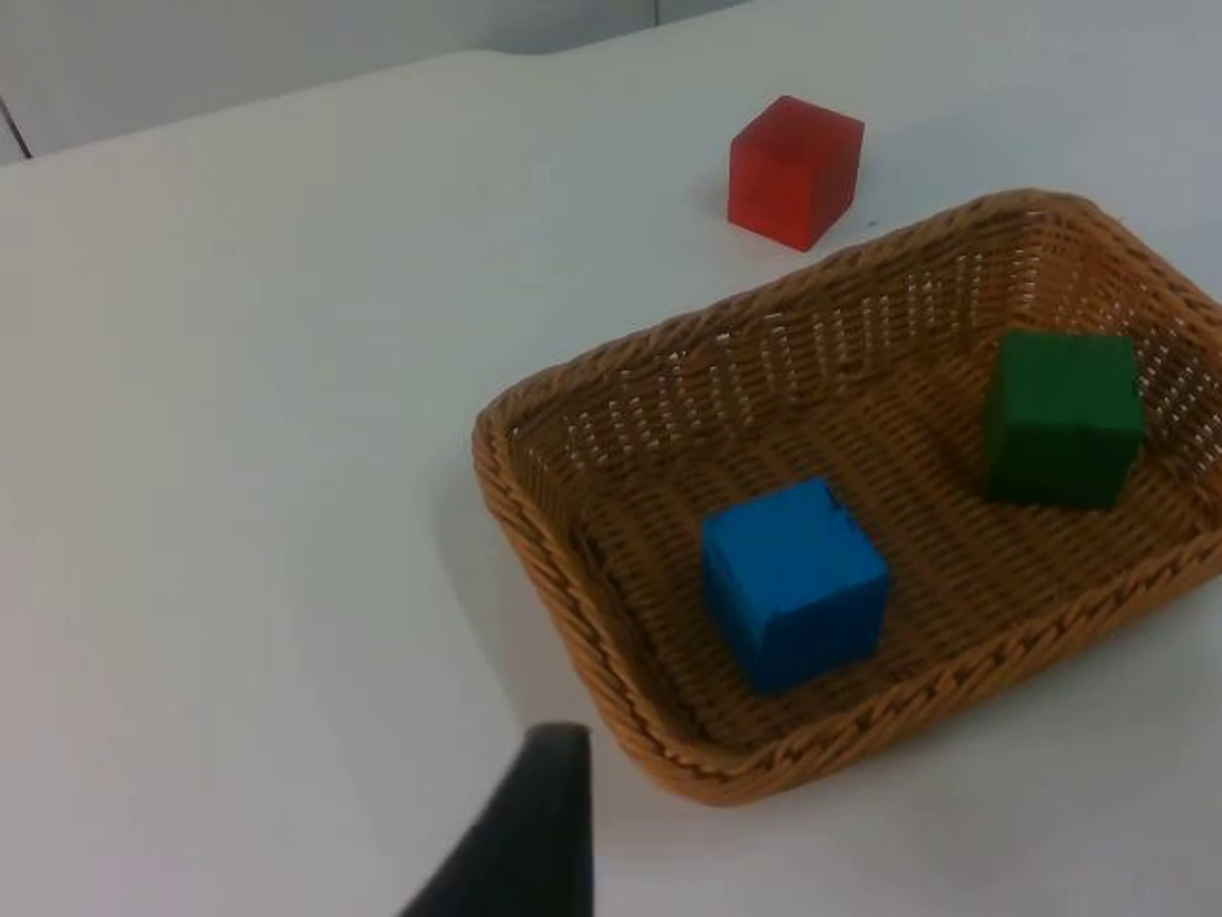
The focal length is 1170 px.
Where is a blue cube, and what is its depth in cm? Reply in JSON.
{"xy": [795, 577], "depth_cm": 39.8}
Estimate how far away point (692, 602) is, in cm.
45.5
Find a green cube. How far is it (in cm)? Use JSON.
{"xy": [1062, 415], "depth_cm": 43.8}
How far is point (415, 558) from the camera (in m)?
0.488
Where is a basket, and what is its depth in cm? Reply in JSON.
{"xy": [842, 371], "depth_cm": 51.5}
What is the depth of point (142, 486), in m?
0.521
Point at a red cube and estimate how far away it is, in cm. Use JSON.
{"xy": [795, 157], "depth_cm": 56.8}
